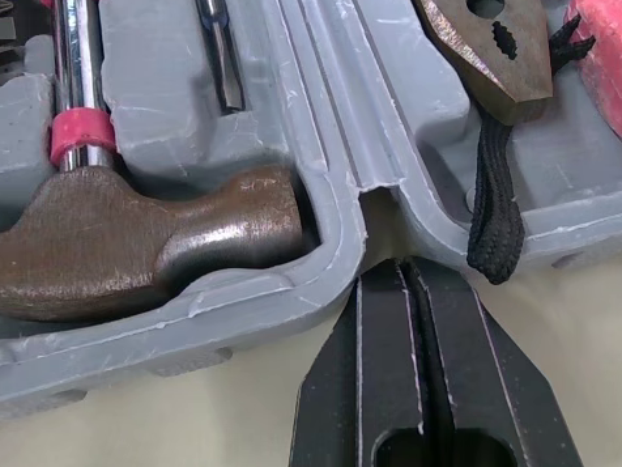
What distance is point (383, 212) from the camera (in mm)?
101

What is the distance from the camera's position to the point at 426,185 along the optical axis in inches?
3.64

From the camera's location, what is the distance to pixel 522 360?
65 mm

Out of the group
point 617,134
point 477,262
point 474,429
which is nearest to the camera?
point 474,429

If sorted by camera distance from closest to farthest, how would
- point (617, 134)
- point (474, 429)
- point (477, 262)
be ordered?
point (474, 429) < point (477, 262) < point (617, 134)

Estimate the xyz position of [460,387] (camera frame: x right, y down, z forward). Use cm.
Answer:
(1.8, 1.9, 6.0)

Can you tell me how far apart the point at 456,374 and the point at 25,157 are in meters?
0.089

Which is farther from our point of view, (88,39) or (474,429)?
(88,39)

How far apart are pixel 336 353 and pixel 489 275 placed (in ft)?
0.098

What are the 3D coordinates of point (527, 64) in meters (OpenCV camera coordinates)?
(0.046, -0.036, 0.104)

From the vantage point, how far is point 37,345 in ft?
0.278

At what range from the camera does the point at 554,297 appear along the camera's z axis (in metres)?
0.097

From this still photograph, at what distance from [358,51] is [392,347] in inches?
2.60

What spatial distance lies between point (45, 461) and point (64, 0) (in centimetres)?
9.7

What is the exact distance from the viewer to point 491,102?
4.12 inches

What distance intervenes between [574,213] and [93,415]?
97 millimetres

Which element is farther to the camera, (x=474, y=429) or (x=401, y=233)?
(x=401, y=233)

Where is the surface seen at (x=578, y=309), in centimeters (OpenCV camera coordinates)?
(5.3, 1.5, 9.6)

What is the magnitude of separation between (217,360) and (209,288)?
0.016 metres

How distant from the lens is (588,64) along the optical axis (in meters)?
0.109

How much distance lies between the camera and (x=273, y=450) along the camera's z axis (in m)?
0.092

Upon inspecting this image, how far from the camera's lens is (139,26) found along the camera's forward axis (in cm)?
11.5

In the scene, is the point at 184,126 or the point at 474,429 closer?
the point at 474,429
